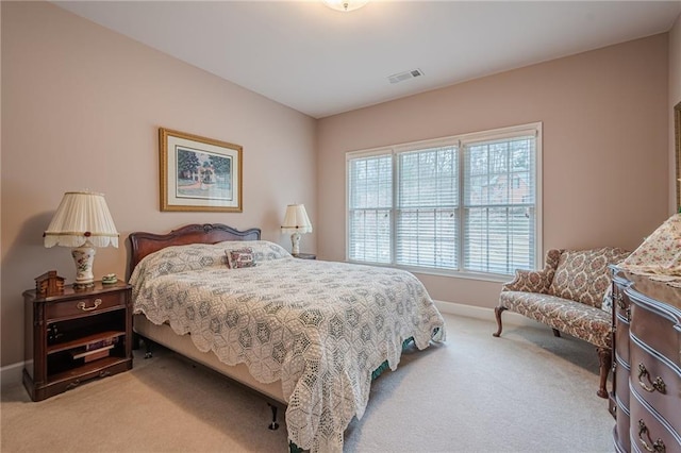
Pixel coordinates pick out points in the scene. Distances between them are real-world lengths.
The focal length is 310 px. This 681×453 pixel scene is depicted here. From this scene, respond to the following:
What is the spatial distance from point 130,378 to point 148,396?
0.38 m

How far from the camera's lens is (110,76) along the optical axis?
2861 millimetres

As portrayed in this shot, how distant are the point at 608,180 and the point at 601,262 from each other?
0.87 metres

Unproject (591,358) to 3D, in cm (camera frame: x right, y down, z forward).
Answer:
(219, 116, 270)

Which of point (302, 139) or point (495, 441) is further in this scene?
point (302, 139)

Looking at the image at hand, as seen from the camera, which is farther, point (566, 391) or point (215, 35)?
point (215, 35)

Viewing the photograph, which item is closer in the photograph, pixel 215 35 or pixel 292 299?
pixel 292 299

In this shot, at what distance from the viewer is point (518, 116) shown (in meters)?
3.57

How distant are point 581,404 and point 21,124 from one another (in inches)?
177

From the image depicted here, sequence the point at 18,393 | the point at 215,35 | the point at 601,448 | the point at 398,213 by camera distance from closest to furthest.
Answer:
the point at 601,448 < the point at 18,393 < the point at 215,35 < the point at 398,213

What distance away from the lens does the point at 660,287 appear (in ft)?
3.52

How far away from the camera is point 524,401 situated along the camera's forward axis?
2088 mm

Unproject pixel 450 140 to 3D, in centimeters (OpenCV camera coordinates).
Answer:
(143, -111, 401)

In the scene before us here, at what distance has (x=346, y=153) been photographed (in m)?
4.98

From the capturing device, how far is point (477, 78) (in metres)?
3.80

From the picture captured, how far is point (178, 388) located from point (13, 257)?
1.61 meters

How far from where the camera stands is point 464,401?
82.5 inches

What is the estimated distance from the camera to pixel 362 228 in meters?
4.91

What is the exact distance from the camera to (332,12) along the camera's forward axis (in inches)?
103

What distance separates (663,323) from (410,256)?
135 inches

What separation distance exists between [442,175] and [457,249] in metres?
1.00

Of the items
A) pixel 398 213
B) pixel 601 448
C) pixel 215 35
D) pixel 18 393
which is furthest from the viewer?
pixel 398 213

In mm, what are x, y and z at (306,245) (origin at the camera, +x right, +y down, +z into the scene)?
(-562, 312, 5176)
